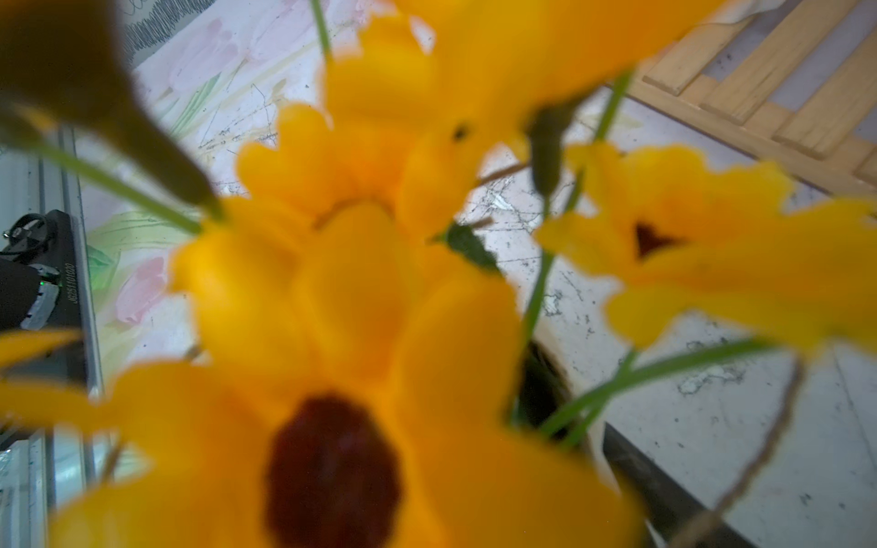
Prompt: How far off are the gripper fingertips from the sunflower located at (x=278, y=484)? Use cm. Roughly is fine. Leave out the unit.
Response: 5

